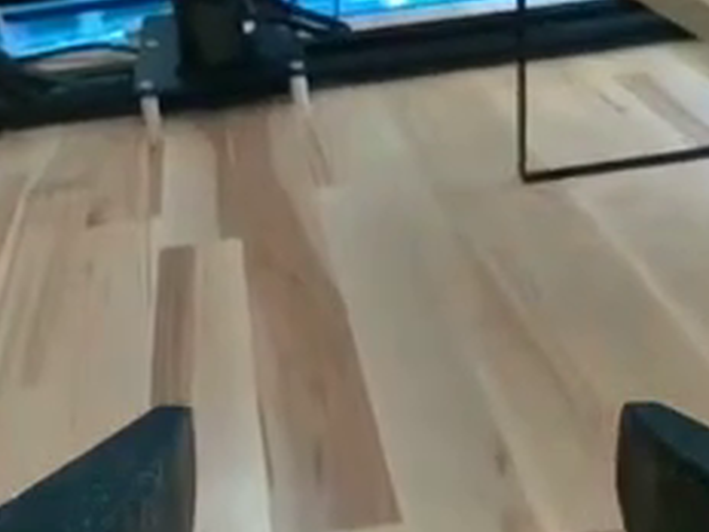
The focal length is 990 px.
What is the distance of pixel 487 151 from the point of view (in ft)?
1.99

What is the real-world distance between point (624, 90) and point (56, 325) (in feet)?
1.35

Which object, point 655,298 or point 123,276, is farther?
point 123,276

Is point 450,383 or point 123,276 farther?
point 123,276

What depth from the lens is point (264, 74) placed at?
714 millimetres

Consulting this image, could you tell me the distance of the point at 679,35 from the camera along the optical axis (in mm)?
760

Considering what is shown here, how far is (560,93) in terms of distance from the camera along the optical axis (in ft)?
2.23

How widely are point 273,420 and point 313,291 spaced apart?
0.322 ft

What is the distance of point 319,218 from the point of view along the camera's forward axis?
1.785 ft

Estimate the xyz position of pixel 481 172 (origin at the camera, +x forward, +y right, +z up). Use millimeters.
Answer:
(580, 73, 54)

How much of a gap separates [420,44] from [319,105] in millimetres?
107

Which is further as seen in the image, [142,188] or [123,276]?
[142,188]

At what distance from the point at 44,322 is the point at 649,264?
0.29 metres

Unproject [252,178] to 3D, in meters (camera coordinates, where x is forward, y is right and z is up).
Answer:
(0.599, -0.062, 0.053)

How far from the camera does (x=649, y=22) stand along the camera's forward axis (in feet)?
2.48

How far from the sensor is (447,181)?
0.57 meters

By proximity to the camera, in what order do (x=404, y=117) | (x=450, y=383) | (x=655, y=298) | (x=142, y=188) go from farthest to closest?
(x=404, y=117)
(x=142, y=188)
(x=655, y=298)
(x=450, y=383)

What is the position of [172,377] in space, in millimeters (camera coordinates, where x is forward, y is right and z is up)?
(421, -78, -47)

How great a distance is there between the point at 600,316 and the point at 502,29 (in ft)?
1.30

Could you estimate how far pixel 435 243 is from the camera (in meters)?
0.51

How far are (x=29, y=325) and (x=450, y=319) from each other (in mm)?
199

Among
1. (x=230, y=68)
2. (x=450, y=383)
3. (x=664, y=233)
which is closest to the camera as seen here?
(x=450, y=383)

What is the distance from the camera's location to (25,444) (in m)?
0.39
